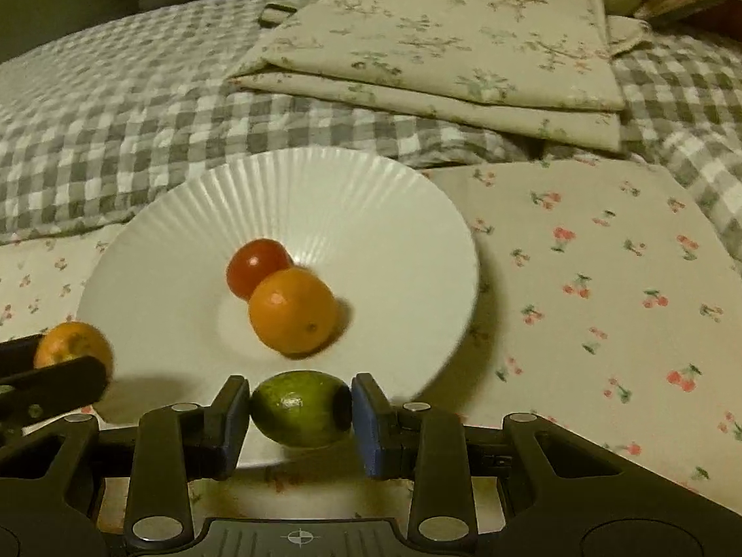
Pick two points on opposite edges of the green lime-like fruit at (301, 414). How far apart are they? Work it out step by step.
Actual size ~ 2.3 cm
Edge pixels: (301, 370), (301, 449)
Size in pixels = 449 - 370 = 79 px
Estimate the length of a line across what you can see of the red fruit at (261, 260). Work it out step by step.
Actual size ~ 3.5 cm
Edge pixels: (228, 285), (281, 246)
Size in pixels = sqrt((281 - 228)**2 + (285 - 246)**2) = 66 px
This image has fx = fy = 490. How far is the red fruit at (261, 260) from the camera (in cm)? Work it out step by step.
Depth = focal length * actual size / size in pixels = 490 * 3.5 / 66 = 26.0 cm
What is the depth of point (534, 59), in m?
0.325
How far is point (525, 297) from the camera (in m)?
0.239
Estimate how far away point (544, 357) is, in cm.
21.4
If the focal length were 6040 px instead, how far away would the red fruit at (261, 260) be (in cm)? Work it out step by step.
Depth = focal length * actual size / size in pixels = 6040 * 3.5 / 66 = 320.3 cm
